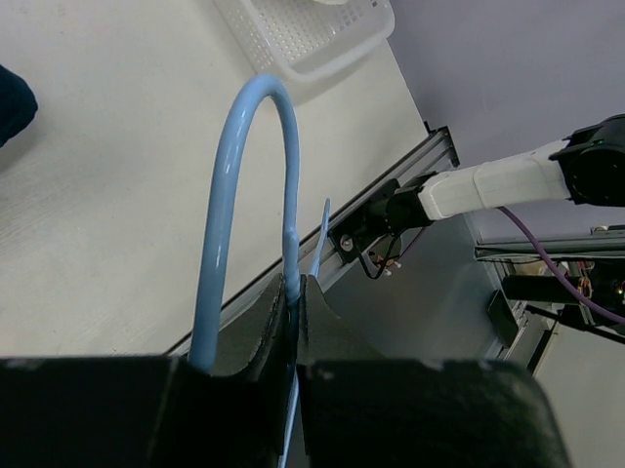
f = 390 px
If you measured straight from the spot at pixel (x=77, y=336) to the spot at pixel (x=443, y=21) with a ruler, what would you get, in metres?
0.802 m

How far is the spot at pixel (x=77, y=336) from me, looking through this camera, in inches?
17.0 in

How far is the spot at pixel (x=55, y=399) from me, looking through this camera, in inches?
1.3 in

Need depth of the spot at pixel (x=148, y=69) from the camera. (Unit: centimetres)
49.5 cm

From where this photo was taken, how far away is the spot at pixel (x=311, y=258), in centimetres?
63.2 cm

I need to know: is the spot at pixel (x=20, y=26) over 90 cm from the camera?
no

